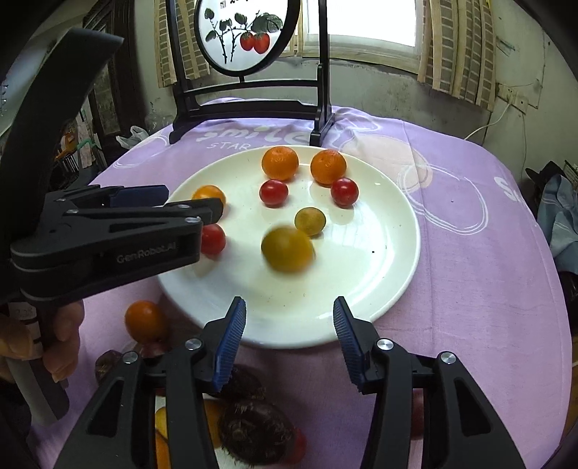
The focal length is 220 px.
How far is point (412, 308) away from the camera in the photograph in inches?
6.42

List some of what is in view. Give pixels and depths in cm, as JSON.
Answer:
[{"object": "greenish citrus", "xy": [287, 248], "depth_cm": 17.4}]

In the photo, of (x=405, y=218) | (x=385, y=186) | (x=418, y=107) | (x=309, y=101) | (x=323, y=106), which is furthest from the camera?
(x=309, y=101)

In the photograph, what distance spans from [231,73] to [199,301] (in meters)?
0.45

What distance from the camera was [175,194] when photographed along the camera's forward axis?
0.730 feet

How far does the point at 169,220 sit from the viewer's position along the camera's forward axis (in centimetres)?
8.5

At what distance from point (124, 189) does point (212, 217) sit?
0.260ft

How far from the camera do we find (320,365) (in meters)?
0.14

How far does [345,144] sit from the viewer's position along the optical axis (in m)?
0.35

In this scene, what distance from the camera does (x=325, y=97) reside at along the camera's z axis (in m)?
0.34

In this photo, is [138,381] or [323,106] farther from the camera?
[323,106]

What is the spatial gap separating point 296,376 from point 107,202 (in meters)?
0.18

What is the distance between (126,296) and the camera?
180 mm

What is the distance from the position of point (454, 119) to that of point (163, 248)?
1133 mm

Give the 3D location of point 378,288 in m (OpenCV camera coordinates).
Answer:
(0.069, 0.034, 0.165)

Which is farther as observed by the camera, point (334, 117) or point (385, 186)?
point (334, 117)

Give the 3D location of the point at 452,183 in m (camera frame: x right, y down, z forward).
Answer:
(0.248, -0.096, 0.264)

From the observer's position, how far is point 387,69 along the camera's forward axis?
2.120 ft
